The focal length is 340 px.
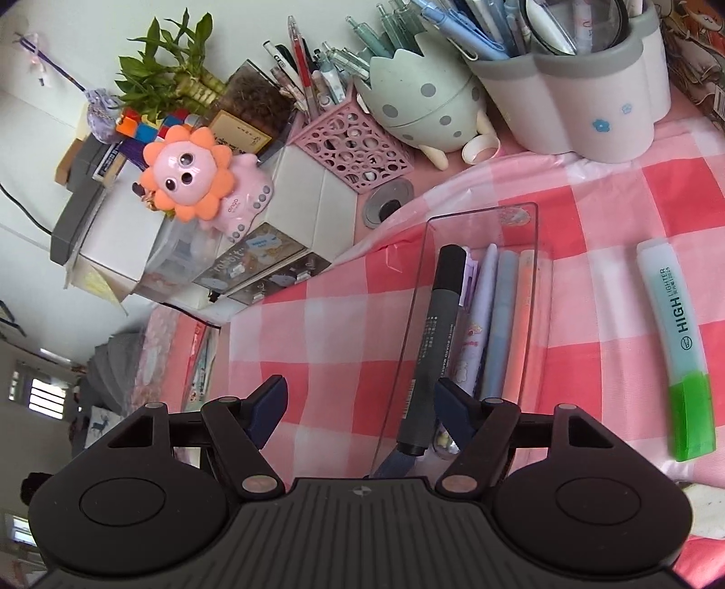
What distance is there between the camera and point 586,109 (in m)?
0.138

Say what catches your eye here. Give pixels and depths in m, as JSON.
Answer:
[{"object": "marker", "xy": [435, 345], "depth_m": 0.184}]

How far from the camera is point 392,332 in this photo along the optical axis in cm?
24.7

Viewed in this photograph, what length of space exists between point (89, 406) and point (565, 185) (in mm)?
3111

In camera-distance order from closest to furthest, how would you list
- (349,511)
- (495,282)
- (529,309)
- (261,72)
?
(349,511) < (529,309) < (495,282) < (261,72)

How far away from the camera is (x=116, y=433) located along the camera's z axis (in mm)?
62

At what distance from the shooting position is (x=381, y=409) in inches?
8.96

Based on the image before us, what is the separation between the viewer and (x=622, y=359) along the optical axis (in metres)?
0.138

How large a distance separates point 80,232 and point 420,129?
313mm

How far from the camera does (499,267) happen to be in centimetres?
19.3

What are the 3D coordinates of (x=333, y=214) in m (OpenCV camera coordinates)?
(-0.026, -0.085, 0.303)

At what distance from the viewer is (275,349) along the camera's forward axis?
29.9cm

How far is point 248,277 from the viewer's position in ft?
1.051

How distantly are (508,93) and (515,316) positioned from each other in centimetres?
14.0

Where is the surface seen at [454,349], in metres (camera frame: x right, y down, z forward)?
(0.053, 0.024, 0.190)

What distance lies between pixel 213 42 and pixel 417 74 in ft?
0.661

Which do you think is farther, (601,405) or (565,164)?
(565,164)

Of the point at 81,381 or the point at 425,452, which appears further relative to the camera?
the point at 81,381
